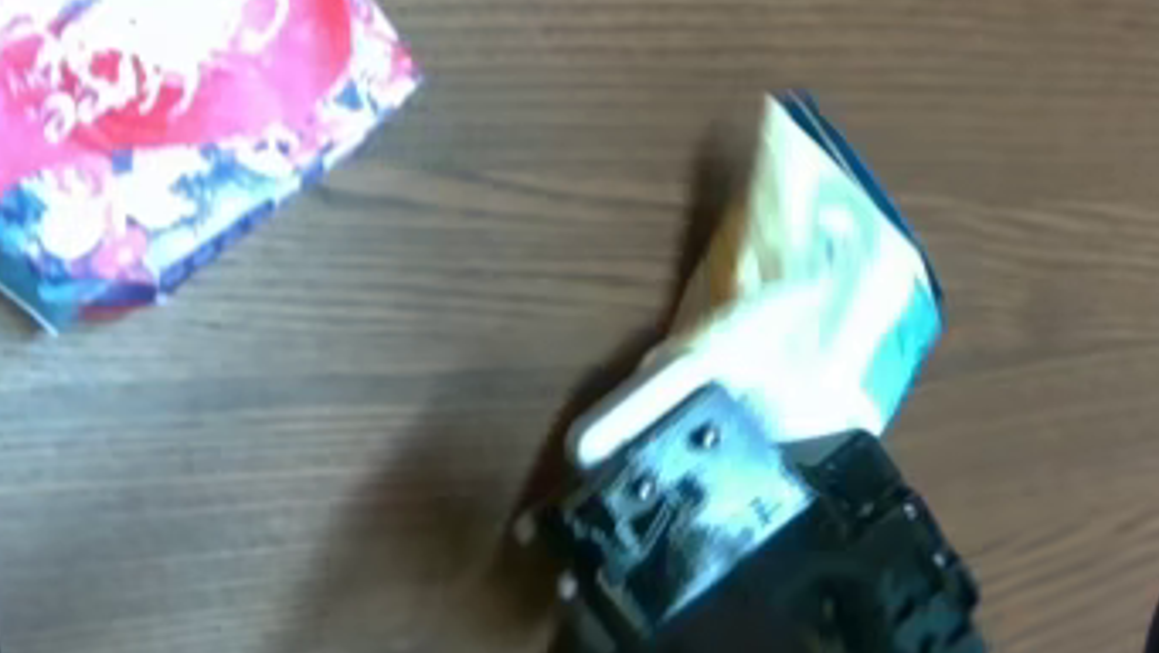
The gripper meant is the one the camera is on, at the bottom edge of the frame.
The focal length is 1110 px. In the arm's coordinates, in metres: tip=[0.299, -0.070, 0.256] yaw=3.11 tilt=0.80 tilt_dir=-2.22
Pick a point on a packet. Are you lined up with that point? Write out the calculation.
Packet: at (83, 18)
Spot straight below the gripper: (78, 482)
Gap right in the image ≈ -0.017 m
Gap up in the image ≈ 0.120 m
Image right, in the arm's axes = (cos(yaw), sin(yaw)) = (cos(3.11), sin(3.11)) = (-1.000, 0.032)
Image up, in the arm's axes = (-sin(yaw), cos(yaw)) = (-0.032, -1.000)
Move = gap right * image right + gap up * image up = -0.017 * (-1.000, 0.032) + 0.120 * (-0.032, -1.000) = (0.013, -0.121) m
Goal = tip + move = (0.299, -0.070) + (0.013, -0.121) = (0.312, -0.191) m
Length of the move = sqrt(0.013^2 + (-0.121)^2) = 0.122 m
Lined up (within 0.02 m)? 0.122 >= 0.02, so no
